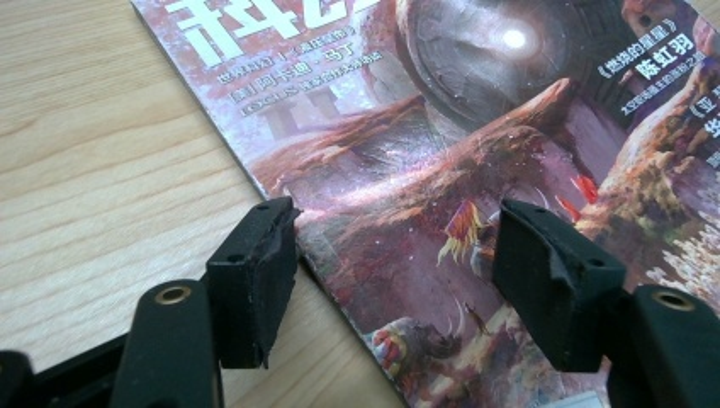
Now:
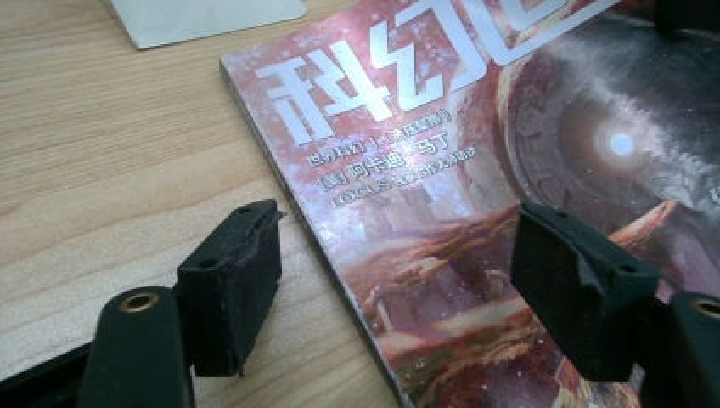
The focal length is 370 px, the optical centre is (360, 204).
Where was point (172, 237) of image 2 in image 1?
[156, 145]
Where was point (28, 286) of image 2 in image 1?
[44, 179]
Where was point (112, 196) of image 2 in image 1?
[108, 113]
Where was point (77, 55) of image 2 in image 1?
out of view
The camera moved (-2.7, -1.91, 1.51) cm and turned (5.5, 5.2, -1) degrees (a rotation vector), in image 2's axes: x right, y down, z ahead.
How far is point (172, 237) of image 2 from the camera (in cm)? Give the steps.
Same point in image 1: (156, 145)
Lens distortion: small
Corrected for the turn = (156, 145) rotated by (-5.5, -5.2, 1) degrees = (113, 175)
Disparity in y = 175 − 237 = -62 px
Pixels from centre = 175 − 204 = -29 px
Depth = (focal length × move down − pixels from centre × move ahead) / disparity = (370 × (-1.91) − (-29) × 1.51) / (-62) = (-706.7 − (-43.79)) / (-62) = -662.91 / (-62) = 10.7 cm
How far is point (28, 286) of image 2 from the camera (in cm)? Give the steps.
Same point in image 1: (44, 179)
Lens distortion: small
Corrected for the turn = (44, 179) rotated by (-5.5, -5.2, 1) degrees = (-18, 208)
Disparity in y = 208 − 286 = -78 px
Pixels from centre = 208 − 204 = 4 px
Depth = (focal length × move down − pixels from centre × move ahead) / disparity = (370 × (-1.91) − 4 × 1.51) / (-78) = (-706.7 − 6.04) / (-78) = -712.74 / (-78) = 9.1 cm
